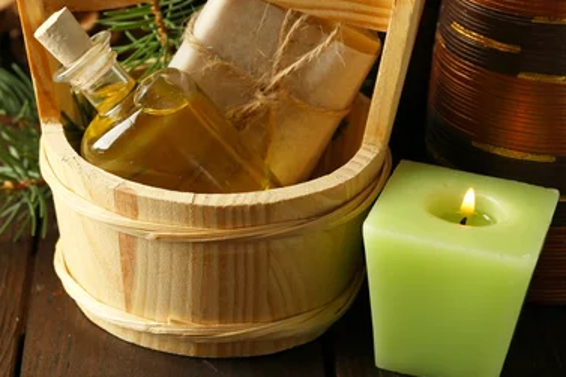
### Distance, the soap wrapped in paper @ (278, 75) to the bottle with olive-colored oil @ (149, 120)?
Around 0.064 m, point to point.

### What's the distance between the green candle @ (451, 269) and the spot at (293, 86)?
My estimate is 0.109 m.

### what is distance of the bottle with olive-colored oil @ (149, 120) to the camera
Depth: 0.723 m.

### How far off is the green candle @ (451, 269) from whoever took this picture?
About 0.700 m.

### Distance from the spot at (547, 335) to the spot at (469, 236)?
It's about 0.096 m.

### Camera distance of the soap wrapped in paper @ (278, 75)?
That's 0.751 m.

### I need to know if the spot at (469, 236) is closer than 1 m to the camera. Reply YES or NO.
YES.

